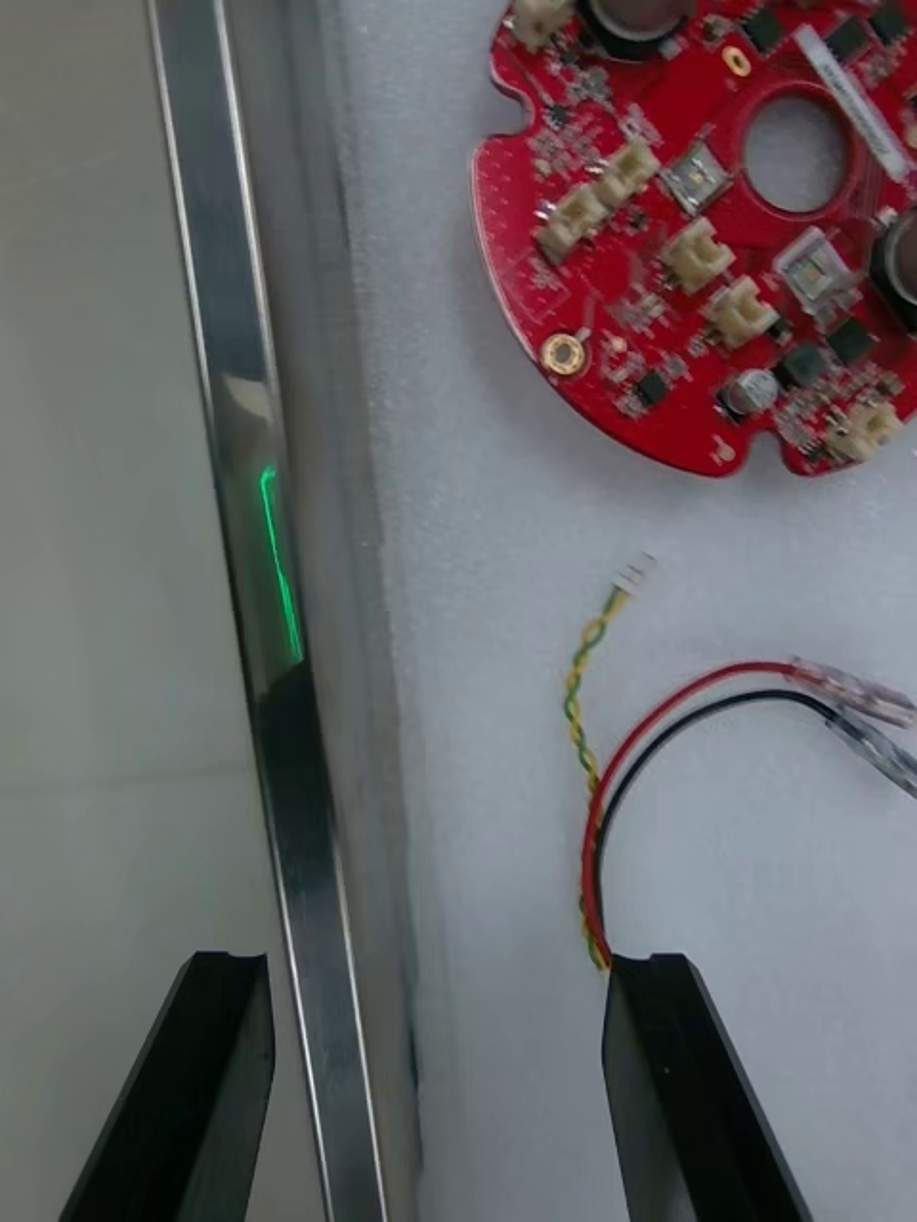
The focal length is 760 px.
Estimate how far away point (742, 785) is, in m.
0.145
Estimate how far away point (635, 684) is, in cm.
14.1
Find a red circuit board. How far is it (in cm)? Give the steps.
Pixel: (621, 308)
Endpoints: (480, 238), (877, 238)
Size in pixels = 877 - 480 = 397 px
Physical size ≈ 6.5 cm
Depth = focal length * physical size / size in pixels = 760 * 6.5 / 397 = 12.4 cm
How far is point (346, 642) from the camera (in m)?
0.131
